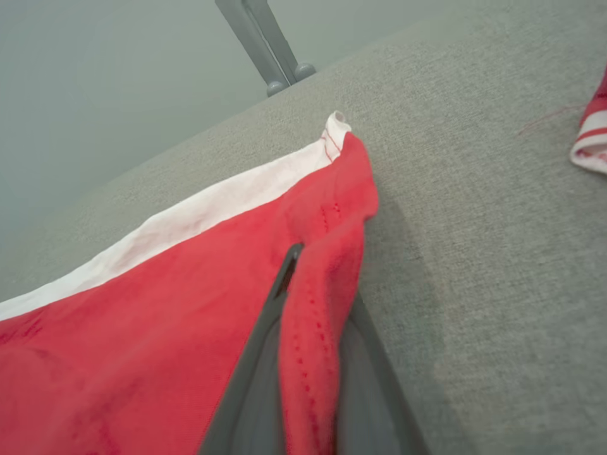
Q: Which would the camera see as farther away: the spot at pixel x=598, y=332 or the spot at pixel x=79, y=258?
A: the spot at pixel x=79, y=258
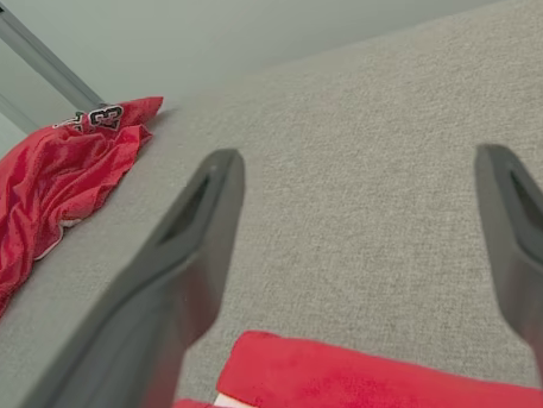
Q: Which would the camera see as farther away: the spot at pixel x=362, y=244 or the spot at pixel x=143, y=22?
A: the spot at pixel x=143, y=22
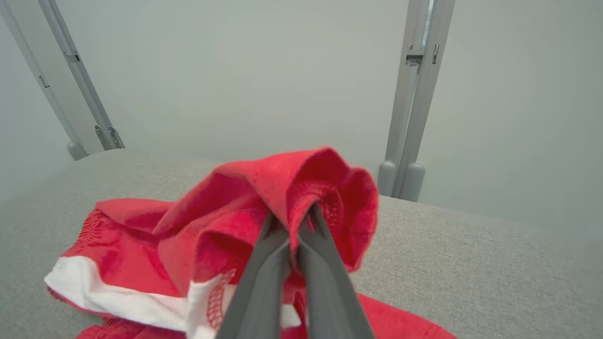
Q: Which would the camera see as farther away: the spot at pixel x=425, y=140 or the spot at pixel x=408, y=285?
A: the spot at pixel x=425, y=140
